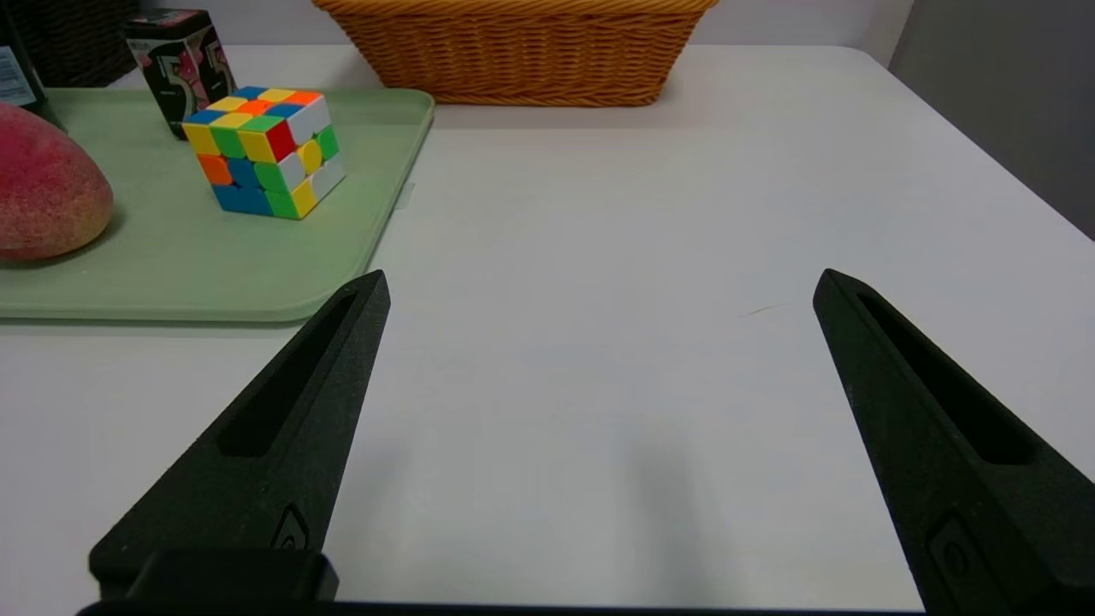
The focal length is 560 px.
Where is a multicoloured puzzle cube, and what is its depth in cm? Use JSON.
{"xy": [260, 135], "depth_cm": 28.6}
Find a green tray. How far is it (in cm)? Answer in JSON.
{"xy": [188, 262], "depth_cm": 29.1}
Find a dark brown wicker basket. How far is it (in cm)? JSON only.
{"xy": [70, 28], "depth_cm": 45.0}
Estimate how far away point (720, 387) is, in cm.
23.1
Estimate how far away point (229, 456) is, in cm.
7.4
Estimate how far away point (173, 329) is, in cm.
25.6
